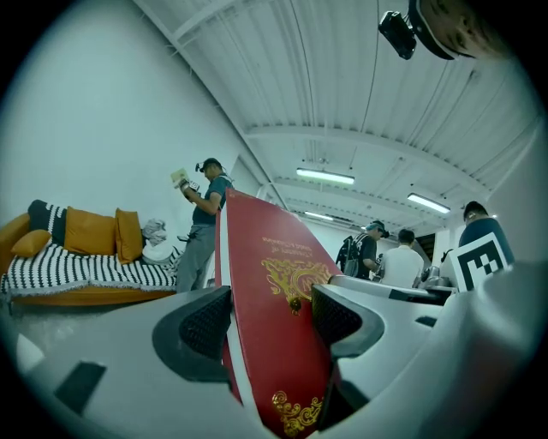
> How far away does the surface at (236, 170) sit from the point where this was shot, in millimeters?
2746mm
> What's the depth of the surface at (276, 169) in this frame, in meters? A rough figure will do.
3.45m
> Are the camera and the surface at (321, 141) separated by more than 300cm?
no
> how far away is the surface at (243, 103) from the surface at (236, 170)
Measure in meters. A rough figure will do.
1.39m
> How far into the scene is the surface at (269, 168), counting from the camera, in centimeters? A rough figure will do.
342cm
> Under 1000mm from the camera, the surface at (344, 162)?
no
